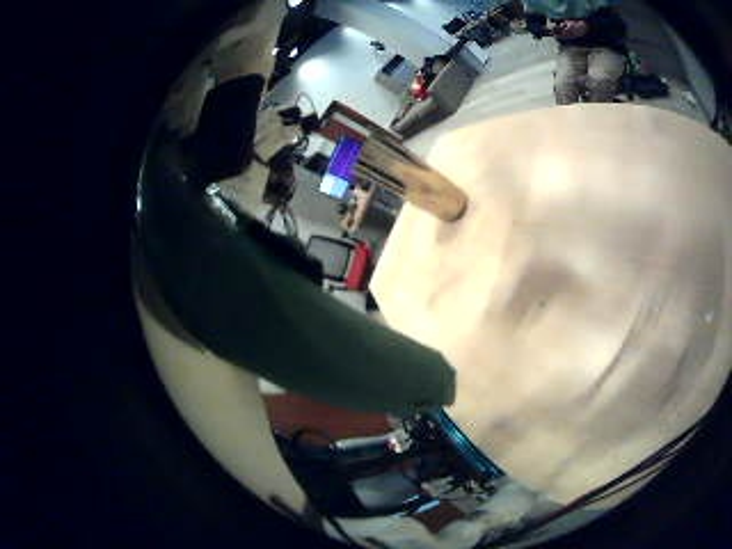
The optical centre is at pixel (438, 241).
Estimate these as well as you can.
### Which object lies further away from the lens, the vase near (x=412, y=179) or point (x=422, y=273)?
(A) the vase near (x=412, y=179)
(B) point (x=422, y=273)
B

